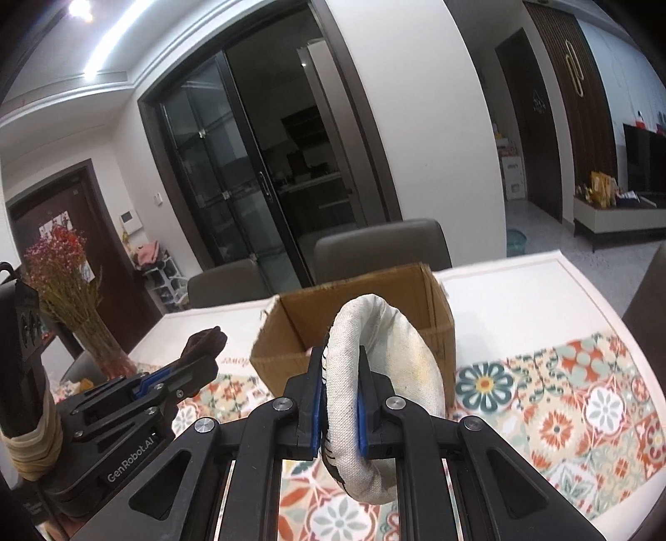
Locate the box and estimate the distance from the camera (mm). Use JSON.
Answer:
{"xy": [275, 366], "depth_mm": 274}

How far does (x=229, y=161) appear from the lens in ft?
4.798

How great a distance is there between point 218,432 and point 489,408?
1.110 feet

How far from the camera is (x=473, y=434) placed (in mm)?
61

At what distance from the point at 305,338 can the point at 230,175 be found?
153.5 cm

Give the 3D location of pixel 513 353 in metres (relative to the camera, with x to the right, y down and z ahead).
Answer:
(0.277, 0.105, 0.324)

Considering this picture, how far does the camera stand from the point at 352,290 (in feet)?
1.248

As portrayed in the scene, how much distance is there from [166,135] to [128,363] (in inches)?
68.42

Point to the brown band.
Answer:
(204, 339)

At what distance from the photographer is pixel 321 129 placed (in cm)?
304.9

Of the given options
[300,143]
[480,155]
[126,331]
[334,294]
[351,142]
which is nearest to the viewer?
[334,294]

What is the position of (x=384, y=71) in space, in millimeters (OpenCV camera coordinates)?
(229, -1044, 905)

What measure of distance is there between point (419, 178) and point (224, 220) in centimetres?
137.9

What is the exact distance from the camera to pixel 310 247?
3247 mm

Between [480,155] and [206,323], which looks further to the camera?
[480,155]

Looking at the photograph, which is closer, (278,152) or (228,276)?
(228,276)

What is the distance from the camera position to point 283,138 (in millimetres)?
3133

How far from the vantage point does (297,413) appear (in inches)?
2.99

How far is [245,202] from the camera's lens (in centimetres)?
162.1
